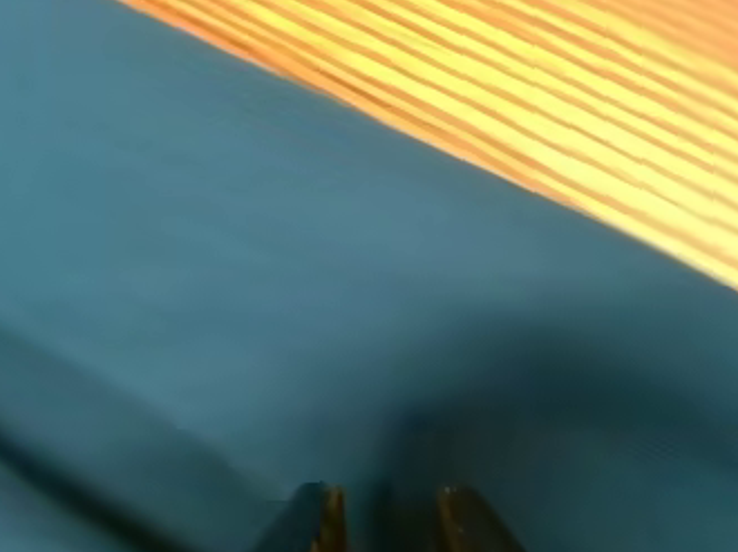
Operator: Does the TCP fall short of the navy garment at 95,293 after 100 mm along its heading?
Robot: No
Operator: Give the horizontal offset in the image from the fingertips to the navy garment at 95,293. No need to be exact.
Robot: Left 0.05 m
